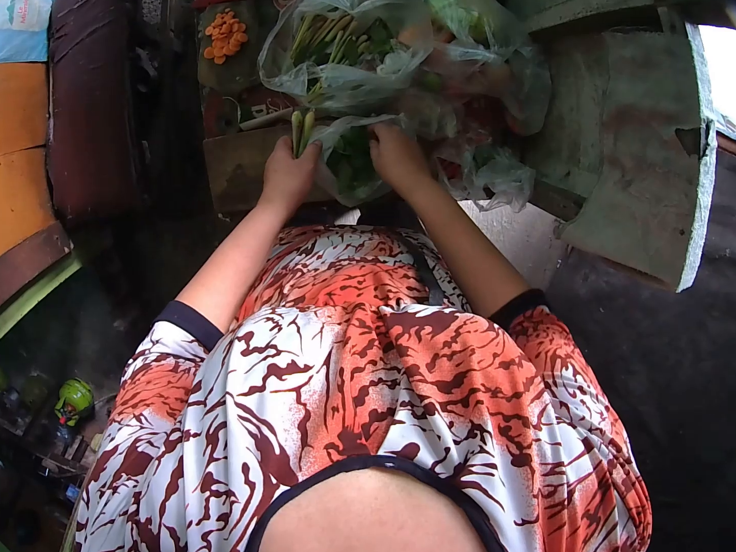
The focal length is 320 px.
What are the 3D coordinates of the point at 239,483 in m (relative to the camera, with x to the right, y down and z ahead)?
(-0.062, 0.105, 0.123)

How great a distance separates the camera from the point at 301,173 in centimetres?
38.2

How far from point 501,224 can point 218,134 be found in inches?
50.76

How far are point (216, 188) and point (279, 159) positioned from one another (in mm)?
217

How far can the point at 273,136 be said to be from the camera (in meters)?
0.505

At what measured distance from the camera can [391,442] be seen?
164mm

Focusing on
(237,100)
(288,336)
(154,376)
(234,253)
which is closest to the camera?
(288,336)

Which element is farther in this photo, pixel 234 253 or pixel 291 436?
pixel 234 253

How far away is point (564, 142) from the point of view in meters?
0.447

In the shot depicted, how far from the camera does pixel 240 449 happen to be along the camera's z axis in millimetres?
135

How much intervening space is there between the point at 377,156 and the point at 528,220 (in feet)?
4.002

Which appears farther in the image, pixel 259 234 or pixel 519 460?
pixel 259 234

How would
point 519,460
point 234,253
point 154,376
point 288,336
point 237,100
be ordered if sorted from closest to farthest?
point 519,460 → point 288,336 → point 154,376 → point 234,253 → point 237,100

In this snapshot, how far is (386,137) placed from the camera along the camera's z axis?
42.5 cm

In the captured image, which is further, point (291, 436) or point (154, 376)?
point (154, 376)

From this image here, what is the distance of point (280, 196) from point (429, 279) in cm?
20.6

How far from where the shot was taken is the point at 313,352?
196mm

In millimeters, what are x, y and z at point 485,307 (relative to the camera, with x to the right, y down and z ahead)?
(143, 37, 361)

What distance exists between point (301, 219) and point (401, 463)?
107.5cm

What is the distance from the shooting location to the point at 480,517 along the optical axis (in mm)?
127

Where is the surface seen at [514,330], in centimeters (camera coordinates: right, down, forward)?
(17.5, 6.3, 34.2)

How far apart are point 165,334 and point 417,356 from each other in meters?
0.267

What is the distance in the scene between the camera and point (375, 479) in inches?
6.04
